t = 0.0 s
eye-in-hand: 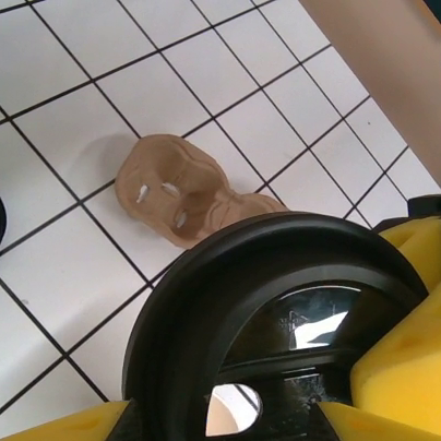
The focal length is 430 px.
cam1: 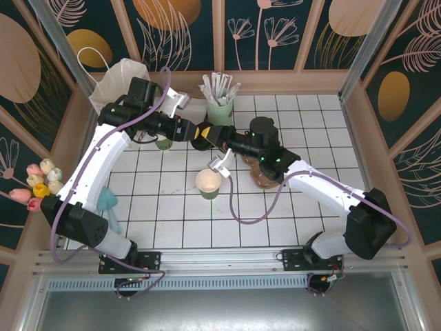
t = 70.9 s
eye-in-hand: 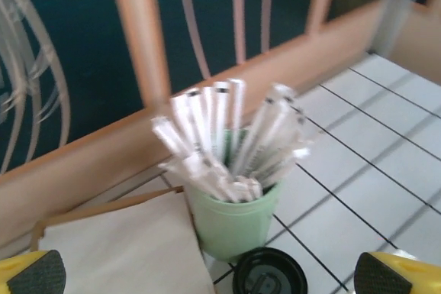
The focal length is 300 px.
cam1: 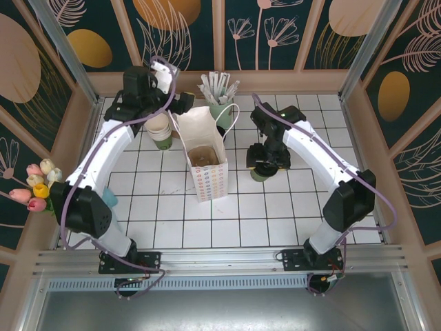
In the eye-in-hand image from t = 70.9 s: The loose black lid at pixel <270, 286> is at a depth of 37.7 cm.
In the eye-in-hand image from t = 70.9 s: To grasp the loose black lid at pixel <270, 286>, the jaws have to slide right.
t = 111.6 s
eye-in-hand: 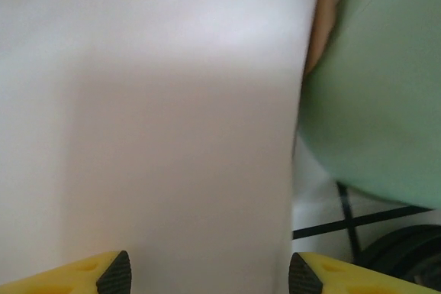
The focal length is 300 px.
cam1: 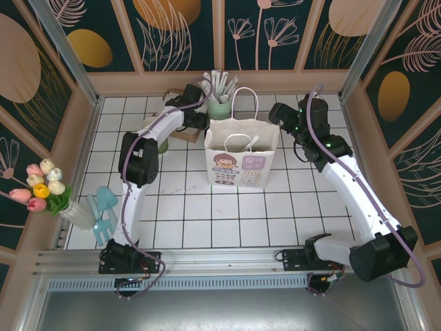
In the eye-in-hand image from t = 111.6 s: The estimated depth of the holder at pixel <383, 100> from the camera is 7.0 cm.
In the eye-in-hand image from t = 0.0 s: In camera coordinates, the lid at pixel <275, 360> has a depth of 10.0 cm.
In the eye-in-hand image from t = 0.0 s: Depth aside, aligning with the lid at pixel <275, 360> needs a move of 1.2 cm right and 0.8 cm up.
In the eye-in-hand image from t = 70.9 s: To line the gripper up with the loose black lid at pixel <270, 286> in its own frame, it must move 24.1 cm down.
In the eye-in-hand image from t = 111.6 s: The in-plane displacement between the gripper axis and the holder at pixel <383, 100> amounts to 4.0 cm right and 5.3 cm up.
